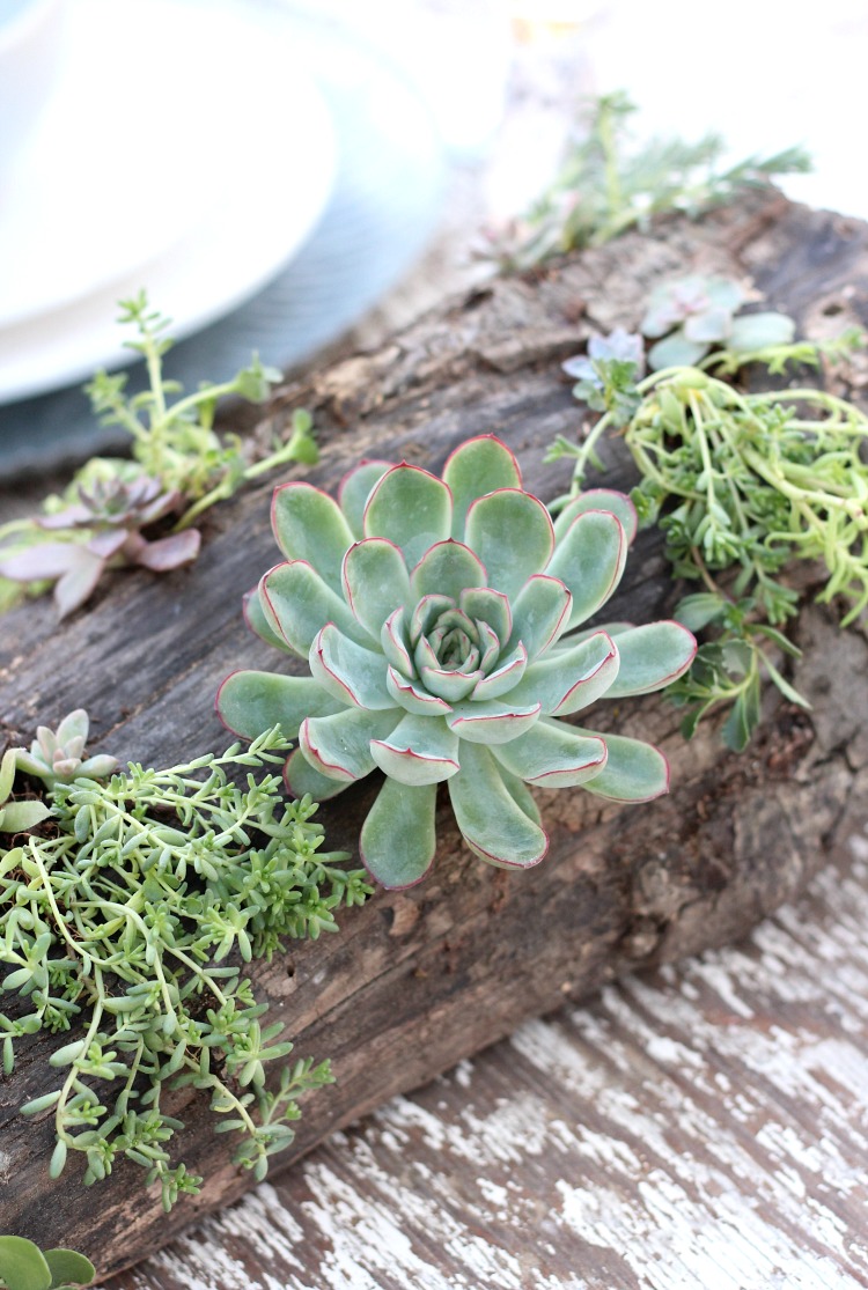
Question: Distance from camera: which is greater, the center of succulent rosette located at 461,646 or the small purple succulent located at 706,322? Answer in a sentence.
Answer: Checking the center of succulent rosette located at 461,646 against the small purple succulent located at 706,322, the farther from the camera turns out to be the small purple succulent.

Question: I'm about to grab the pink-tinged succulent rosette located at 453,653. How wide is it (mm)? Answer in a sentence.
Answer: In reality, the pink-tinged succulent rosette located at 453,653 is 116 millimetres wide.

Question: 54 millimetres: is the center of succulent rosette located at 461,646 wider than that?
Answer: nope

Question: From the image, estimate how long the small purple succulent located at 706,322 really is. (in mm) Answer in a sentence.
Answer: Measured end to end, the small purple succulent located at 706,322 is approximately 47 millimetres.

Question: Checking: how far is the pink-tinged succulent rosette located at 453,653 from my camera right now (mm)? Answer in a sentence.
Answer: Looking through the camera, the pink-tinged succulent rosette located at 453,653 is about 490 millimetres away.

